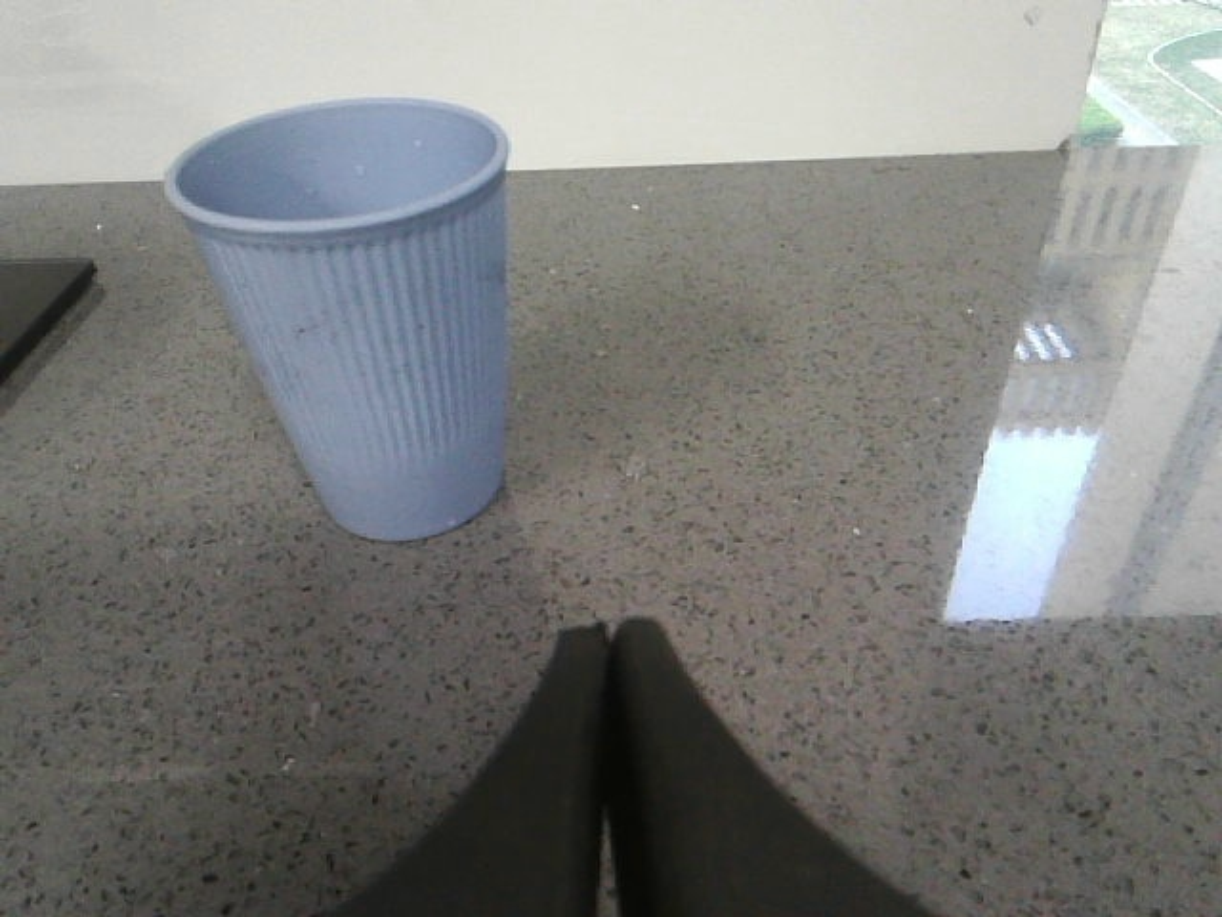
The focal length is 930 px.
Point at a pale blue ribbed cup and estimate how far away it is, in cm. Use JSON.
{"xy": [346, 220], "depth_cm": 20.1}
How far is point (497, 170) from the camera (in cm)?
22.3
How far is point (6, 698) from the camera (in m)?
0.237
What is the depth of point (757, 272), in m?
0.401
